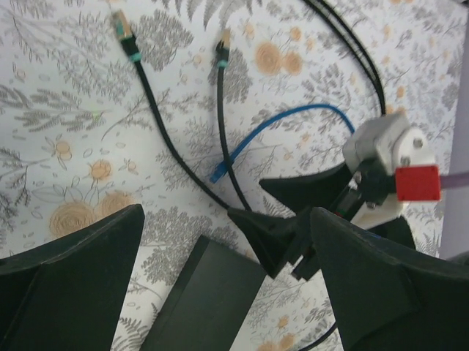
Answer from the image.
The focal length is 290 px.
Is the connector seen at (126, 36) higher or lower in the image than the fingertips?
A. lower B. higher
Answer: B. higher
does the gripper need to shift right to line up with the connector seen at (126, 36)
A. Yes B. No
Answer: B. No
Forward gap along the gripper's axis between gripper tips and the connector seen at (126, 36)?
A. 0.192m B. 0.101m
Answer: A. 0.192m
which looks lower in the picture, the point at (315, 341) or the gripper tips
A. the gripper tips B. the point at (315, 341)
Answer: B. the point at (315, 341)
